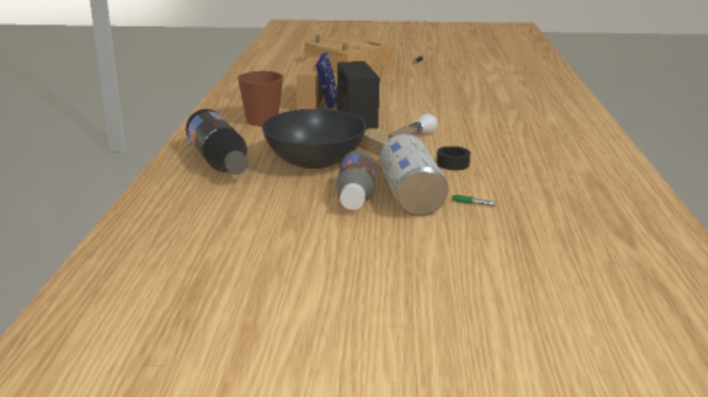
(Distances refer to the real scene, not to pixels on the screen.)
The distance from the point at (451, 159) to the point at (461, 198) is 4.2 in.
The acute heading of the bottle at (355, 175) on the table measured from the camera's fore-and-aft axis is 4°.
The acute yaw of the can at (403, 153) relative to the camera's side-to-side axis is 82°.
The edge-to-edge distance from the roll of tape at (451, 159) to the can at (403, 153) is 1.7 in.
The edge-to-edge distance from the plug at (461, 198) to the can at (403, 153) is 0.9 in.
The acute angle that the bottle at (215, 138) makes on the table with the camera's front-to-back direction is 28°.
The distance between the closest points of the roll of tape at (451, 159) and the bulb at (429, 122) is 3.2 in.
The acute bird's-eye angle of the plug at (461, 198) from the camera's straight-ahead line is 72°.
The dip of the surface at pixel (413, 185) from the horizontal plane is 90°.
